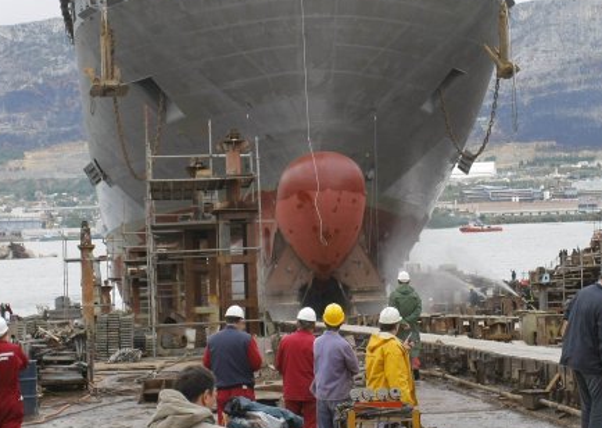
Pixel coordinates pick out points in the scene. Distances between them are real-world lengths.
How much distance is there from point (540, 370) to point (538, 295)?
23543 millimetres

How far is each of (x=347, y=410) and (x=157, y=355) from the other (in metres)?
13.9

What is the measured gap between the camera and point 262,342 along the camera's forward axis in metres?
19.3

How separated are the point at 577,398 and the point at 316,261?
12001 mm

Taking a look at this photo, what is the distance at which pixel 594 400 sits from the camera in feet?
26.2

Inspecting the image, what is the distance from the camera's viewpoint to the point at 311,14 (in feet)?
78.4

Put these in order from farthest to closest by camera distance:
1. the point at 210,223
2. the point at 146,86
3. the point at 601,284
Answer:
the point at 146,86 → the point at 210,223 → the point at 601,284

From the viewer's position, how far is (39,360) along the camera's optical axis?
1749cm

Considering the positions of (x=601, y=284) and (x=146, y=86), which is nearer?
(x=601, y=284)

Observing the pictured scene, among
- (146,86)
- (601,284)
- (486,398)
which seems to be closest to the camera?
(601,284)

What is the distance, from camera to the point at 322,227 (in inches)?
936

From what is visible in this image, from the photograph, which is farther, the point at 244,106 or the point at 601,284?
the point at 244,106

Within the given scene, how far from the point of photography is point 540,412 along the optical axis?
1163 centimetres

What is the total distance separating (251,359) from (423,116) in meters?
17.6

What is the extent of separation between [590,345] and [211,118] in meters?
17.9

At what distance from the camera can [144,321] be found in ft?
85.9

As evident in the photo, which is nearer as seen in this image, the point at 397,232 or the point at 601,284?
the point at 601,284

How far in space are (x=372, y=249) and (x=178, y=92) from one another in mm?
5252

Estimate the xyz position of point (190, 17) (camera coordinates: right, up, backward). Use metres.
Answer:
(-2.14, 3.82, -24.42)

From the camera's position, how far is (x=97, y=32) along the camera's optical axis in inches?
1050

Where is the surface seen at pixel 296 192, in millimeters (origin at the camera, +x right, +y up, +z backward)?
(-92, 413, -24054)

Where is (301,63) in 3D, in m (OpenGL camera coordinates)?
(0.01, 2.88, -24.02)

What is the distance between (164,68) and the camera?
25308mm
